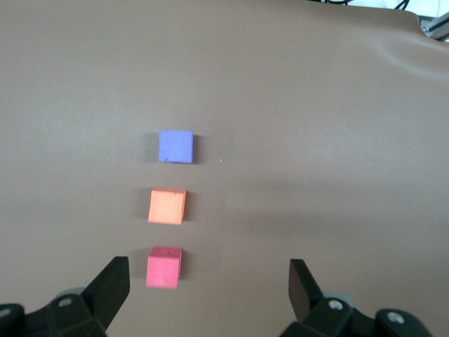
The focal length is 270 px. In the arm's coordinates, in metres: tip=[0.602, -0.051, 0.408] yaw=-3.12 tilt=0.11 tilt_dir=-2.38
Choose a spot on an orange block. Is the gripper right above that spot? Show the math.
Orange block: pixel (167, 201)
Going straight down, the gripper lands at: (206, 198)
Offset right in the picture ≈ -0.074 m
Offset up in the picture ≈ 0.002 m
Picture right, in the arm's axes = (cos(yaw), sin(yaw)) = (cos(-3.12), sin(-3.12)) = (-1.000, -0.022)
Picture up, in the arm's axes = (-sin(yaw), cos(yaw)) = (0.022, -1.000)
Move = offset right × picture right + offset up × picture up = -0.074 × (-1.000, -0.022) + 0.002 × (0.022, -1.000) = (0.074, 0.000) m
Goal = tip + move = (0.602, -0.051) + (0.074, 0.000) = (0.676, -0.051) m
Distance to move = √(0.074² + 0.000²) = 0.074 m
Lined up (within 0.02 m)? 0.074 ≥ 0.02, so no
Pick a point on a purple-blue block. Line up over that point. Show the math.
Purple-blue block: pixel (175, 142)
Going straight down, the gripper lands at: (206, 198)
Offset right in the picture ≈ -0.056 m
Offset up in the picture ≈ 0.114 m
Picture right, in the arm's axes = (cos(yaw), sin(yaw)) = (cos(-3.12), sin(-3.12)) = (-1.000, -0.022)
Picture up, in the arm's axes = (-sin(yaw), cos(yaw)) = (0.022, -1.000)
Move = offset right × picture right + offset up × picture up = -0.056 × (-1.000, -0.022) + 0.114 × (0.022, -1.000) = (0.059, -0.113) m
Goal = tip + move = (0.602, -0.051) + (0.059, -0.113) = (0.661, -0.164) m
Distance to move = √(0.059² + (-0.113)²) = 0.127 m
Lined up before moving (within 0.02 m)? 0.127 ≥ 0.02, so no
